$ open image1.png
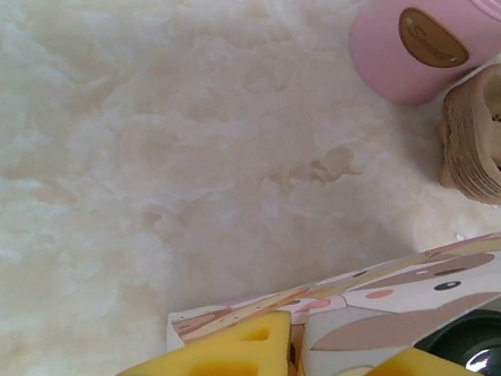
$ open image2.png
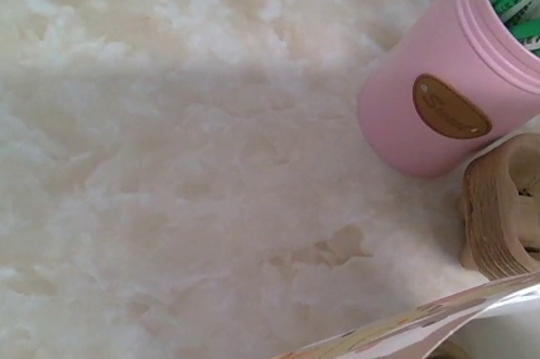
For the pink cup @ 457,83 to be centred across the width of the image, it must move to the left.
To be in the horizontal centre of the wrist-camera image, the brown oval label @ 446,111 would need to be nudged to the left.
